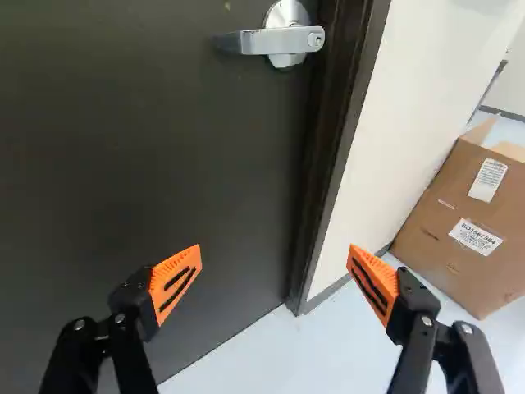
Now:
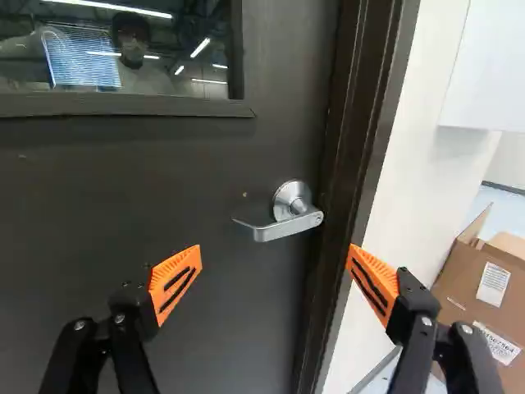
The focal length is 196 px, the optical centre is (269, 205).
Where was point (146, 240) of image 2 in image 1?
[111, 52]
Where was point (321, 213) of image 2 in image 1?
[321, 30]
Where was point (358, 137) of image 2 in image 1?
out of view
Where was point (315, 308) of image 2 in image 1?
[311, 185]
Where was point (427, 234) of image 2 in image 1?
[433, 117]
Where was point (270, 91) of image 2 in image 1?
out of view
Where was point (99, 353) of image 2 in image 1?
on the gripper
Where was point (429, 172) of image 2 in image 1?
[448, 18]
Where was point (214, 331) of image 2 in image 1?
[210, 199]
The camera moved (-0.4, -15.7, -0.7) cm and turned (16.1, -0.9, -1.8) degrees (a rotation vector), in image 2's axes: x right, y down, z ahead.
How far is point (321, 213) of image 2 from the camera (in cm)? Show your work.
Match in image 1: (321, 30)
Lens distortion: small
With the camera's turn undone = (321, 30) rotated by (-16.1, 0.9, 1.8) degrees = (319, 112)
Shift in y = 112 - 213 = -101 px
Pixels from centre = 112 - 205 = -93 px
Depth = (focal length * move down - pixels from centre * move ahead) / shift = (196 * (-15.7) - (-93) * (-0.7)) / (-101) = (-3077.2 - 65.1) / (-101) = -3142.3 / (-101) = 31.1 cm
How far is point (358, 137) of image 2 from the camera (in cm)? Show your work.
Match in image 1: out of view, so can't triangulate
Depth by eye ≈ 29.0 cm
